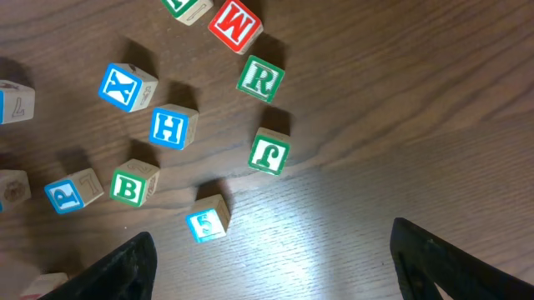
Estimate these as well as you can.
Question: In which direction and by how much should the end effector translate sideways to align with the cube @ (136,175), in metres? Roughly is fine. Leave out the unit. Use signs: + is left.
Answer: 0.11

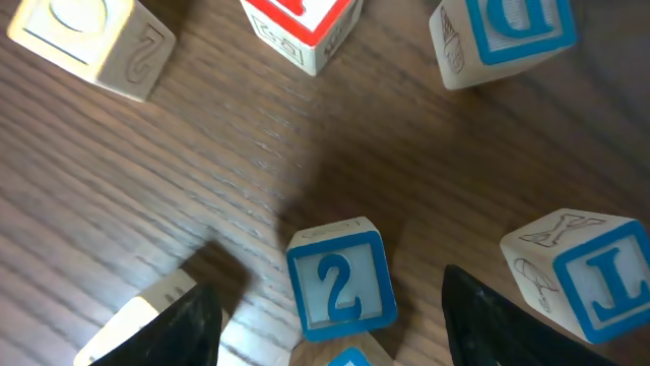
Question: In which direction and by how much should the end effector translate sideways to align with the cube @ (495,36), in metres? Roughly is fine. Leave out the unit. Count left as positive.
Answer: -0.05

